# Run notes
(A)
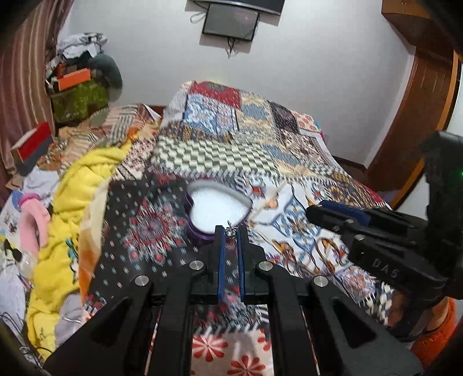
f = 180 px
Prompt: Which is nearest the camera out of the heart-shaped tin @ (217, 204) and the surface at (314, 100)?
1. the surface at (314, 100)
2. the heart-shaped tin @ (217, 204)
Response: 2

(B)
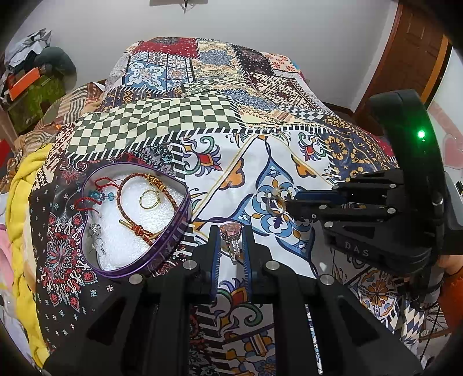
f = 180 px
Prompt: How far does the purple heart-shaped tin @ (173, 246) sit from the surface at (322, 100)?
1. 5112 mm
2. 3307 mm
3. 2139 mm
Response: 3

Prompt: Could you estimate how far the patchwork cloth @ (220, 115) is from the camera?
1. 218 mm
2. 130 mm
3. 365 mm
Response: 1

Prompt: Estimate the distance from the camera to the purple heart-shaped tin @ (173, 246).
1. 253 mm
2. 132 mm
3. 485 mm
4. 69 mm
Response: 2

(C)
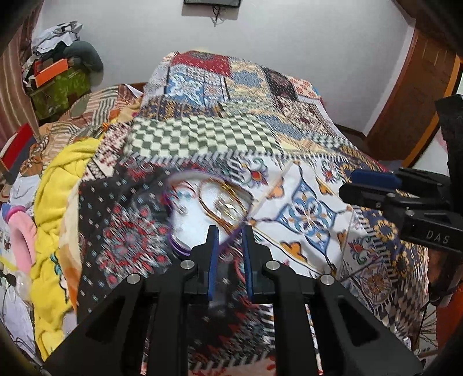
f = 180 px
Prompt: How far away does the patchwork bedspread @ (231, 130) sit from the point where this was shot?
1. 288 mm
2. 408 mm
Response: 1

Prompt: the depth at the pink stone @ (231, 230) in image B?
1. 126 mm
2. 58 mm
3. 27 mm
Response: 1

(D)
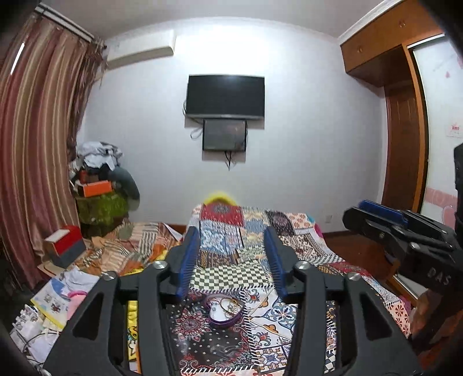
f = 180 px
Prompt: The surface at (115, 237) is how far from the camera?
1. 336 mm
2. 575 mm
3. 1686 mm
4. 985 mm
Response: 4

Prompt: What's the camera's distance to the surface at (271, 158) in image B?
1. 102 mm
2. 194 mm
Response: 2

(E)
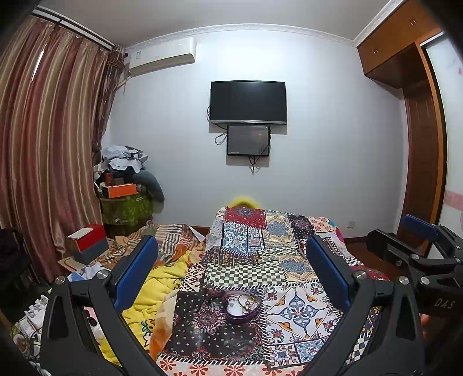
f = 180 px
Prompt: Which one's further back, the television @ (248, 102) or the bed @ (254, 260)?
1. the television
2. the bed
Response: 1

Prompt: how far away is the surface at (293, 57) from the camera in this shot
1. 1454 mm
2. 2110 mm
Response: 1

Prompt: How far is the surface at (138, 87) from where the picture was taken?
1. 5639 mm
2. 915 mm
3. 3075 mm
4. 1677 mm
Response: 4

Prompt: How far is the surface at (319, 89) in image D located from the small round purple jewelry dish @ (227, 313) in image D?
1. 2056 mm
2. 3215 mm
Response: 1

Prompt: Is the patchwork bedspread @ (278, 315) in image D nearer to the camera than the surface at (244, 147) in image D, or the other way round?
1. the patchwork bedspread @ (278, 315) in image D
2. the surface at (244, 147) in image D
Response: 1

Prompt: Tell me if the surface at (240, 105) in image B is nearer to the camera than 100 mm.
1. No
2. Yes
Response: 1

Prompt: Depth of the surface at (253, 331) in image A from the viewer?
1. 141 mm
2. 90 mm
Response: 1

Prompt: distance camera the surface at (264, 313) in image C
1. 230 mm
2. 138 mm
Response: 2

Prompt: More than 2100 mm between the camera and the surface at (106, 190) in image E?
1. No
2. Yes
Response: 1

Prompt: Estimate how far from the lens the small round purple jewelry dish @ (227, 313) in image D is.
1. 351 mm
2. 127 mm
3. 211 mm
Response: 1

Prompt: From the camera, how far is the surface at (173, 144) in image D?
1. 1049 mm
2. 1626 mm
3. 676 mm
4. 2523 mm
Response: 2

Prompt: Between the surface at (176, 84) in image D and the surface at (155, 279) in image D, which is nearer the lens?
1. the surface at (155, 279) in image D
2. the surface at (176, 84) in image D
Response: 1

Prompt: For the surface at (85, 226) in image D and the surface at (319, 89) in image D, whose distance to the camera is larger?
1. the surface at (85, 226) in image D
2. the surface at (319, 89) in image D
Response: 2

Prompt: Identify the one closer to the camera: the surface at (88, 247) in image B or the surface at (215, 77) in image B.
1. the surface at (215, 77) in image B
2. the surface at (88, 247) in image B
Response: 2

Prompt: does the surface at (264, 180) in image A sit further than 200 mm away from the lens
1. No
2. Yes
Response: 2

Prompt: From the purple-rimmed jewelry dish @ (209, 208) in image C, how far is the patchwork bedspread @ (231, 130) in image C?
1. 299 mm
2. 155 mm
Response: 2

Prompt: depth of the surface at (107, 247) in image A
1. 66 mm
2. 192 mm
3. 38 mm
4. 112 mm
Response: 2

